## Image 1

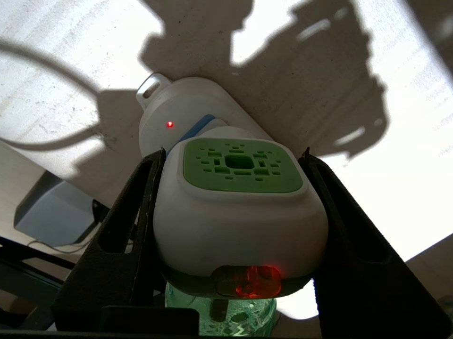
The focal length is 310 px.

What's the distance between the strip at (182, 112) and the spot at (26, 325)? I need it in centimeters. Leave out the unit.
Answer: 38.0
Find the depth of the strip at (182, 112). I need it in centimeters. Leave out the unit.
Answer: 13.9
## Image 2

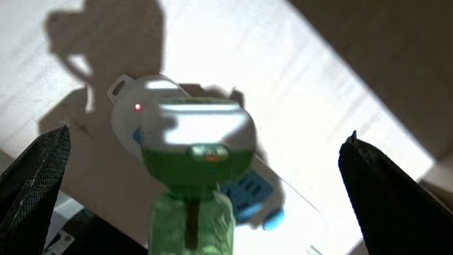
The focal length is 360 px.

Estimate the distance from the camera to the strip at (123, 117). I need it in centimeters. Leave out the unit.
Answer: 24.3
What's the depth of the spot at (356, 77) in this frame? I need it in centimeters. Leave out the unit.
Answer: 28.2
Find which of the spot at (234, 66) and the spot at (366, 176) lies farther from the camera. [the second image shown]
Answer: spot at (234, 66)
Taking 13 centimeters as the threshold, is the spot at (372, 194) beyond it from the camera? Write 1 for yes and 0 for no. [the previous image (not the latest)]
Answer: 1
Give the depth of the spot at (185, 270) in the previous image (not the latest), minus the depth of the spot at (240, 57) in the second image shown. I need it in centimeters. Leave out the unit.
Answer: -17.7
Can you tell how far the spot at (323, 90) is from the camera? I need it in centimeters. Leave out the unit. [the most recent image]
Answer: 27.7
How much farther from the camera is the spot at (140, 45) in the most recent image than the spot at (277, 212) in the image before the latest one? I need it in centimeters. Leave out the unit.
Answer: 15.8
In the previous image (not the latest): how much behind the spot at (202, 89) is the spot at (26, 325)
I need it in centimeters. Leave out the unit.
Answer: 20.9
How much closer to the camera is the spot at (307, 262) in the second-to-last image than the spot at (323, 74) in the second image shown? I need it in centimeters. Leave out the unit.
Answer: 19.2
